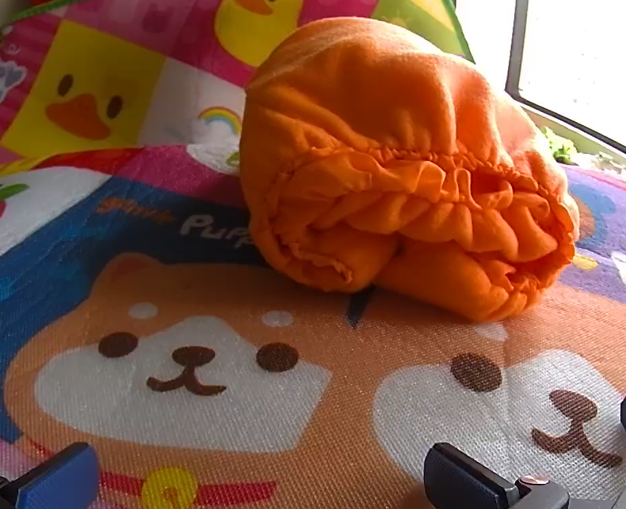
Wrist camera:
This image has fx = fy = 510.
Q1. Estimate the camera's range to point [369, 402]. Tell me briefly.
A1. About 175 millimetres.

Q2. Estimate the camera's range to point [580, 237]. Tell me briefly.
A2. About 307 millimetres.

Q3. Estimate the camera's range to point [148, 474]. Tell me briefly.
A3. About 140 millimetres.

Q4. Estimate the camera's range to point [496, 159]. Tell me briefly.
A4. About 212 millimetres.

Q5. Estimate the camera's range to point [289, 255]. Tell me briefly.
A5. About 212 millimetres.

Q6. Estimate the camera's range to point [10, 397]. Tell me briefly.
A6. About 157 millimetres.

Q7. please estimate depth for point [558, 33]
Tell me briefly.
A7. Roughly 2349 millimetres from the viewpoint.

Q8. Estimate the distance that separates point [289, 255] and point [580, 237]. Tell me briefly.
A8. roughly 212 millimetres

